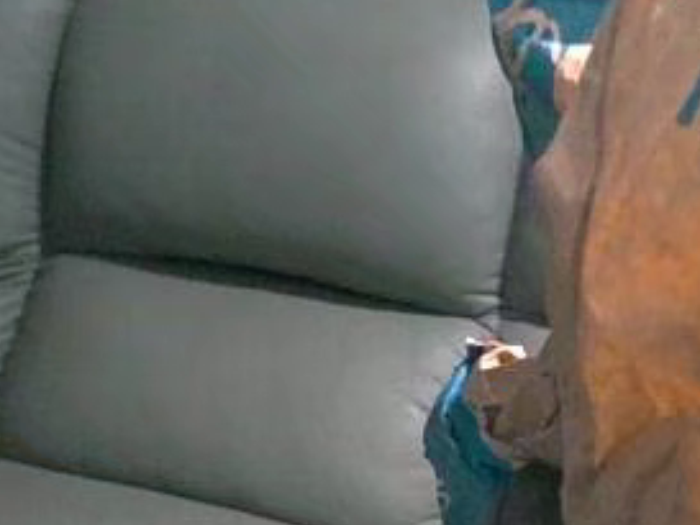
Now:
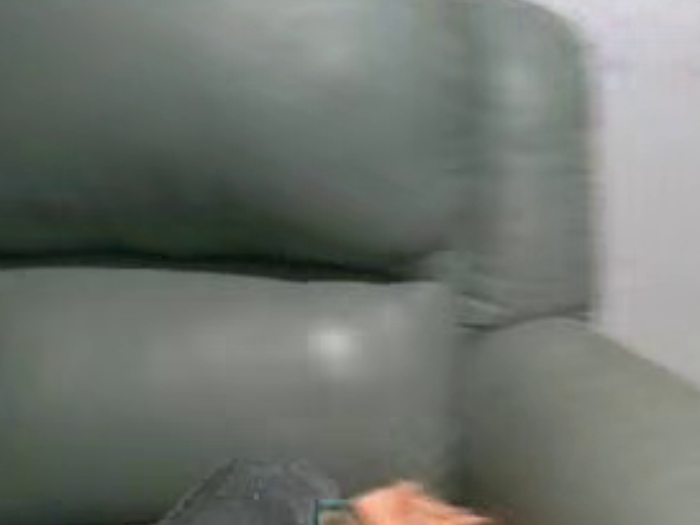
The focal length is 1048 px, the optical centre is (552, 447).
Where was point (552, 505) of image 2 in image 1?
out of view
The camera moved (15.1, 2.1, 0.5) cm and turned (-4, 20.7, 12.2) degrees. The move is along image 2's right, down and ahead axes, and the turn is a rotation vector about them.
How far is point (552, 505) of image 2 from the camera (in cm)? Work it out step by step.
In image 1: out of view, so can't triangulate
Depth ~ 88.9 cm
